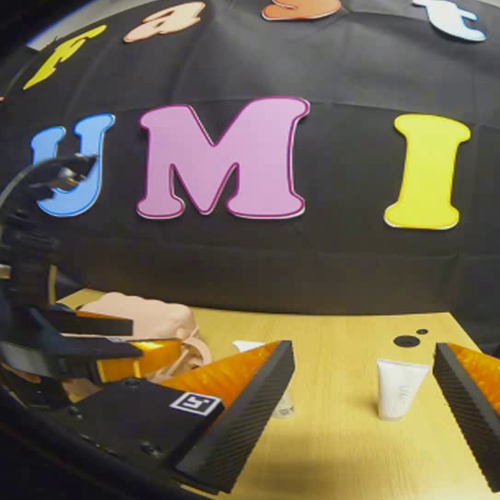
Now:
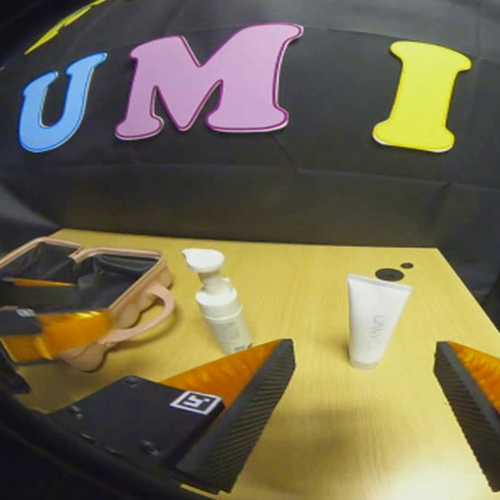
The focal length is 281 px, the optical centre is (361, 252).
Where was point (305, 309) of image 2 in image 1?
[334, 375]
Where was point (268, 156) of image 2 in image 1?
[289, 241]
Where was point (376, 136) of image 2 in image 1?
[387, 220]
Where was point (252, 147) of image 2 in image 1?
[273, 233]
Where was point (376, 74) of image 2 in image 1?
[382, 152]
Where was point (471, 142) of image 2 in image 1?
[475, 213]
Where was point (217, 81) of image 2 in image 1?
[233, 164]
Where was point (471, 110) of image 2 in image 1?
[473, 181]
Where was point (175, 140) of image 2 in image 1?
[198, 223]
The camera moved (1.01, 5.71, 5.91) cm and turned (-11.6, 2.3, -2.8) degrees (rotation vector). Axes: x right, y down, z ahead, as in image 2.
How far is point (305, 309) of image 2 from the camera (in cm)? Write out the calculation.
Match in image 1: (334, 375)
Lens distortion: too large to triangulate
Depth by eye ≈ 39.9 cm
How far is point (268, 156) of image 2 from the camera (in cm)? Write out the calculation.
Match in image 1: (289, 241)
Lens distortion: too large to triangulate
Depth by eye ≈ 46.1 cm
